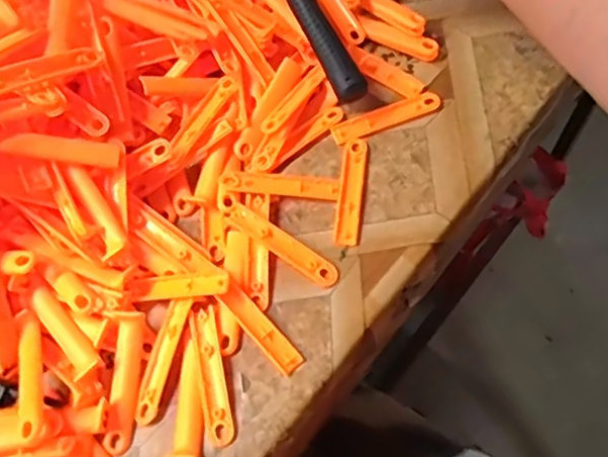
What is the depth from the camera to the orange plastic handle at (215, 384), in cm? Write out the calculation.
Edges: (198, 309), (224, 446)
Physical size across the line of sight ≈ 7.8 cm
Apparent size = √((224 − 198)² + (446 − 309)²) = 139 px
Focal length ≈ 570 px
Distance from the camera = focal length × physical size / apparent size = 570 × 7.8 / 139 = 32.0 cm
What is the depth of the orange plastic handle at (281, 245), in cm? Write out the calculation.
Edges: (229, 208), (337, 282)
Physical size across the line of sight ≈ 7.9 cm
Apparent size = √((337 − 229)² + (282 − 208)²) = 131 px
Distance from the camera = focal length × physical size / apparent size = 570 × 7.9 / 131 = 34.4 cm
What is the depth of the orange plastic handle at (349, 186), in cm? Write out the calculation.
Edges: (357, 139), (345, 247)
Physical size across the line of sight ≈ 7.0 cm
Apparent size = √((357 − 345)² + (247 − 139)²) = 109 px
Distance from the camera = focal length × physical size / apparent size = 570 × 7.0 / 109 = 36.6 cm
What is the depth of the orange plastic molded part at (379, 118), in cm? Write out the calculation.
Edges: (333, 136), (440, 98)
Physical size across the line of sight ≈ 7.7 cm
Apparent size = √((440 − 333)² + (136 − 98)²) = 114 px
Distance from the camera = focal length × physical size / apparent size = 570 × 7.7 / 114 = 38.5 cm
